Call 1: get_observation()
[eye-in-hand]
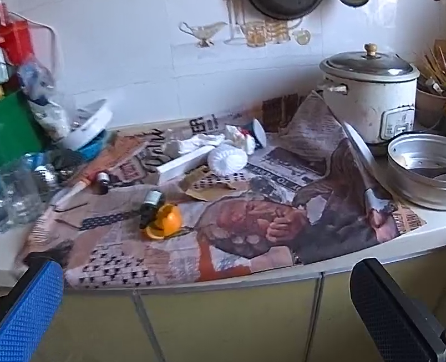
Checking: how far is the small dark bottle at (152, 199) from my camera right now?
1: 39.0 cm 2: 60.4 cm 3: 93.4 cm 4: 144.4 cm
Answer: 2
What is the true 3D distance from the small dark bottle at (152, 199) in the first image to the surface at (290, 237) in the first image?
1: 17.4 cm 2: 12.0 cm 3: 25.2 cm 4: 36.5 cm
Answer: 3
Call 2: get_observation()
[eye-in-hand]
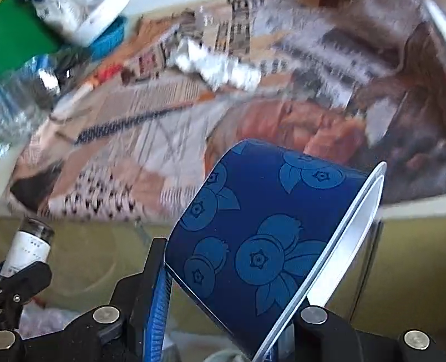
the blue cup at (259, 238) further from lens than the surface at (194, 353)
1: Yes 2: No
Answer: 2
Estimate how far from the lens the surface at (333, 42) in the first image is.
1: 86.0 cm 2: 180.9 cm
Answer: 1
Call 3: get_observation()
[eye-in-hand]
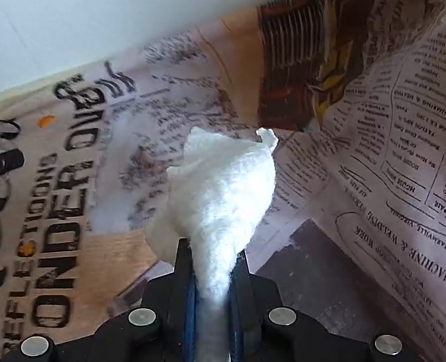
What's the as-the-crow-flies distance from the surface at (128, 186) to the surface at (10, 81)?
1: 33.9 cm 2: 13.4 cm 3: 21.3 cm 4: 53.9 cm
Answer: 3
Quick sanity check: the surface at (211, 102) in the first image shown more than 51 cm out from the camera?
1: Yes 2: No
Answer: 1
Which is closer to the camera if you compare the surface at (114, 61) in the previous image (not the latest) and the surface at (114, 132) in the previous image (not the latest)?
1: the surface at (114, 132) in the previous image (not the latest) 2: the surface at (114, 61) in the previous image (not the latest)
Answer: 1
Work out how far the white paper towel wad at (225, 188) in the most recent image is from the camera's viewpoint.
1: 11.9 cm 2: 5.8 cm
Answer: 1
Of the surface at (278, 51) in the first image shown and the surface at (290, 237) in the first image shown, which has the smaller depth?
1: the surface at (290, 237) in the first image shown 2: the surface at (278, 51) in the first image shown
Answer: 1
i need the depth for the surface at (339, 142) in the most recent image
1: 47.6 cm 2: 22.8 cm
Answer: 2
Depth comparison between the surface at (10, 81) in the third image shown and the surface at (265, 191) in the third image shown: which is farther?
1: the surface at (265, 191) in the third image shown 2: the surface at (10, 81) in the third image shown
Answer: 2
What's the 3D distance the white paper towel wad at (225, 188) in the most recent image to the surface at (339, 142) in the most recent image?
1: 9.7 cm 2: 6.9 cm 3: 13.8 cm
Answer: 3
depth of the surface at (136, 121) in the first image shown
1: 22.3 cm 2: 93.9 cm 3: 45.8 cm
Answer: 2
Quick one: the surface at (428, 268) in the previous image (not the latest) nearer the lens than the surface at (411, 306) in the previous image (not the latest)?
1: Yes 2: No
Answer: 1
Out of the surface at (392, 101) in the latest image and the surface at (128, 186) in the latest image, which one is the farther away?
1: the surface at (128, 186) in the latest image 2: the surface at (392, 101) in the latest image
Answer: 1
